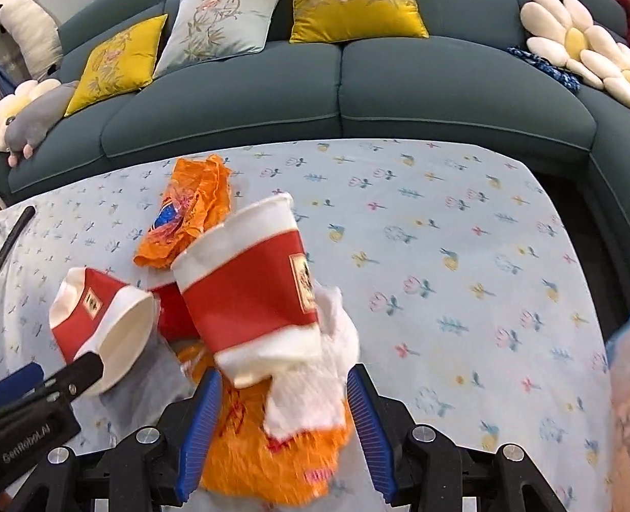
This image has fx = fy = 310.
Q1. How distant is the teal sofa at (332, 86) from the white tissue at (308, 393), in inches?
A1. around 26.6 inches

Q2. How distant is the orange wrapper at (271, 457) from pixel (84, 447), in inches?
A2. around 6.5 inches

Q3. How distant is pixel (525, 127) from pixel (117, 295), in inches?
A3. around 32.1 inches

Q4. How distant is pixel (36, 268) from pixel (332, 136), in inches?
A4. around 25.5 inches

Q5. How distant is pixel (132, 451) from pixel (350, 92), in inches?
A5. around 28.4 inches

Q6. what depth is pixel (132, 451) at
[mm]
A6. around 60 millimetres

